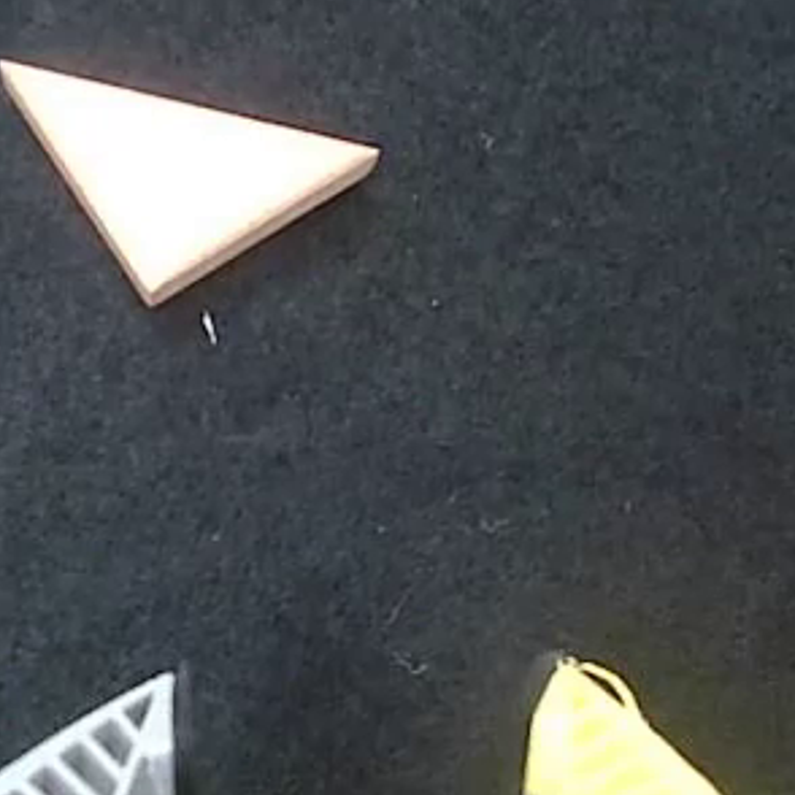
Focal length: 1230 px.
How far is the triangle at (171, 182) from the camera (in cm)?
15.8
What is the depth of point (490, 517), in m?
0.161
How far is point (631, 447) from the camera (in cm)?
16.4
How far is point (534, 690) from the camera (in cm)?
15.9
